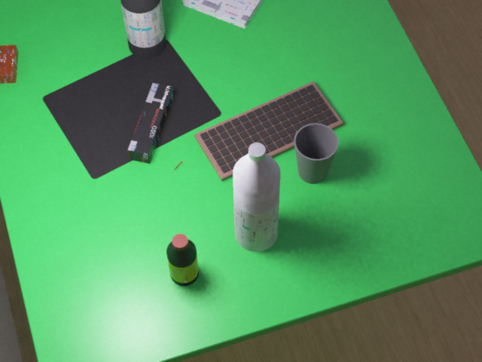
Tell me the distance between the point at (386,151) and the keyboard @ (266,127). Roughly is fine. Tell me briefly. Measured in 3D, the distance from the point at (386,151) to the keyboard @ (266,127) is 1 foot.
Tell me the distance between the point at (213,130) and the point at (265,210). Roughly is fine. Tell me briefly. Measured in 3D, the distance from the point at (213,130) to the point at (265,210) is 1 foot.
Tell me the distance between the bottle @ (182,260) and the point at (149,21). Roughly is fine. Tell me briefly. Measured in 3D, the distance from the bottle @ (182,260) to the point at (149,21) is 2 feet.
Tell me the distance between the point at (206,196) and the point at (305,4). Roughly is fine. Tell me briefly. Measured in 3D, the distance from the point at (206,196) to the point at (305,4) is 2 feet.
What's the camera's distance to the bottle @ (182,260)? Roughly is fine. Tell me briefly. The depth of the bottle @ (182,260) is 6 feet.
